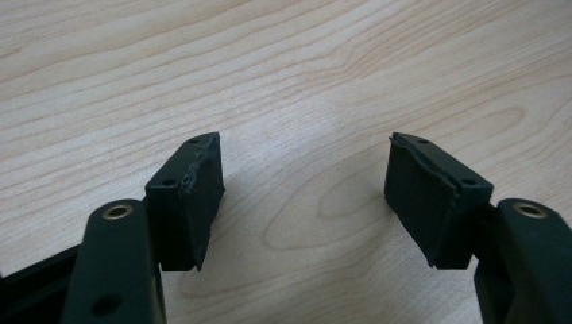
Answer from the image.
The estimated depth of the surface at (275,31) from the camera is 14 cm.
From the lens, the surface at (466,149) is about 12 cm away.
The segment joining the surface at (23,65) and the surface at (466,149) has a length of 19 cm.
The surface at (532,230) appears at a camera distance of 6 cm.
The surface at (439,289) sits 10 cm from the camera.
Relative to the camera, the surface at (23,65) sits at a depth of 13 cm.
